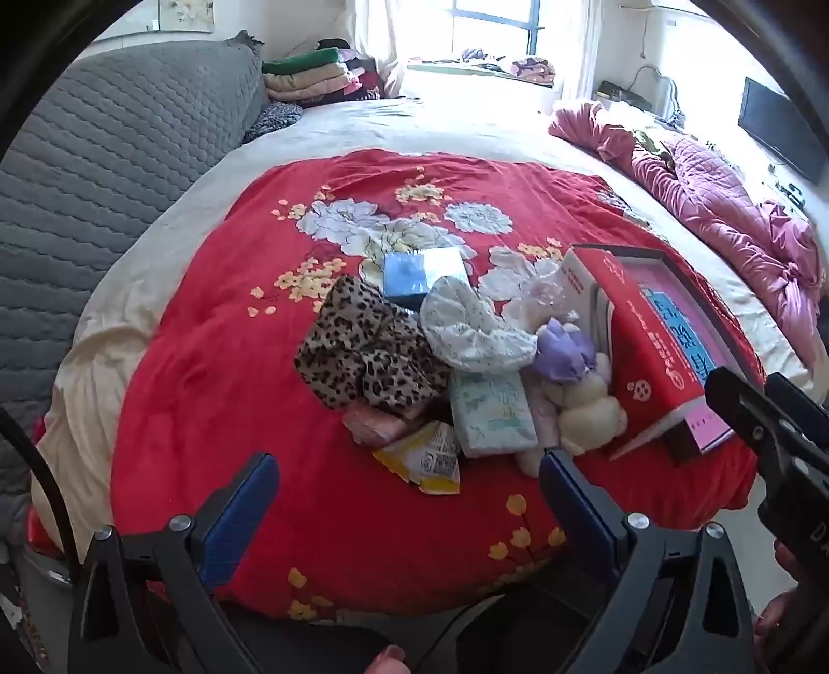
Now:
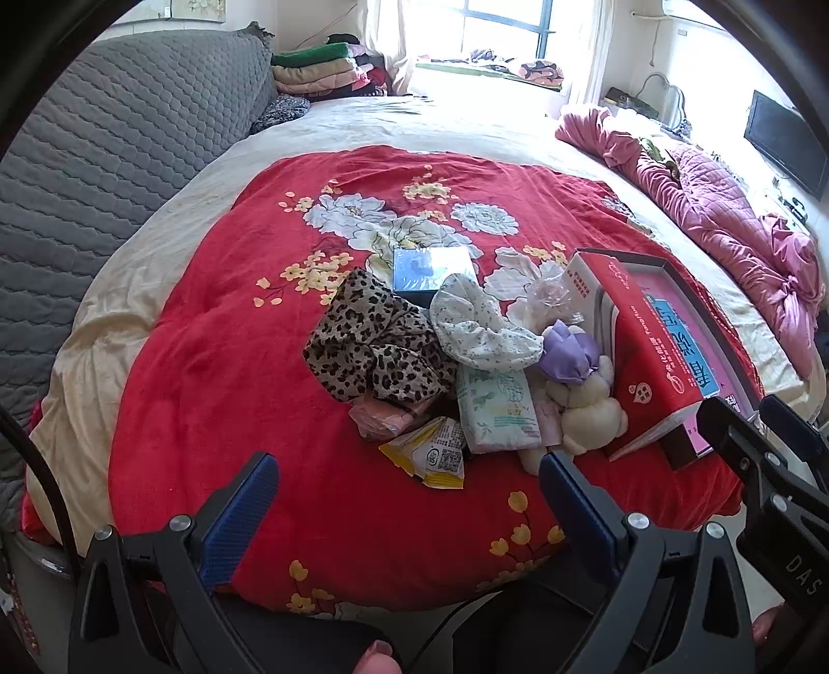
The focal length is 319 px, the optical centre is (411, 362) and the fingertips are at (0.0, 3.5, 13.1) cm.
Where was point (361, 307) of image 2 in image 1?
[350, 314]
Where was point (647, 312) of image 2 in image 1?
[644, 307]
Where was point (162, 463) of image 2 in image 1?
[161, 475]
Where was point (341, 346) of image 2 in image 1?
[330, 354]
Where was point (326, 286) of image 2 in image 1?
[319, 293]
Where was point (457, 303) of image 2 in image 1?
[447, 306]
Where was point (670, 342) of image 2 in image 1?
[669, 337]
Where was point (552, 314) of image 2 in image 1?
[547, 312]
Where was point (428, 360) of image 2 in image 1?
[420, 364]
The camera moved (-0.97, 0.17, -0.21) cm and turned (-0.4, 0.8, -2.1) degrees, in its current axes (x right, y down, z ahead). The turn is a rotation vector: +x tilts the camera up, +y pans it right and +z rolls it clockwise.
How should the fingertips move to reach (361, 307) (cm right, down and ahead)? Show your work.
Match in image 1: (350, 314)
Lens distortion: too large to triangulate
Depth by eye ~ 21.3 cm
Right of the camera = (x - centre x) * depth / focal length = (361 - 411) * 21.3 / 319 = -3.3 cm
Down from the camera = (y - centre y) * depth / focal length = (307 - 362) * 21.3 / 319 = -3.7 cm
Offset = (right, down, depth) - fingertips = (-3.3, -3.7, 21.3) - (0.0, 3.5, 13.1) = (-3.3, -7.2, 8.2) cm
Between the fingers? no
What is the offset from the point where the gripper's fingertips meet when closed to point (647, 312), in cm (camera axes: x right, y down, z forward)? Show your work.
Match in image 1: (644, 307)
Lens distortion: too large to triangulate
Depth by eye ~ 22.8 cm
Right of the camera ~ 21.3 cm
Down from the camera ~ -4.5 cm
Offset = (right, down, depth) - fingertips = (21.3, -4.5, 22.8) - (0.0, 3.5, 13.1) = (21.3, -8.0, 9.7) cm
Between the fingers? no
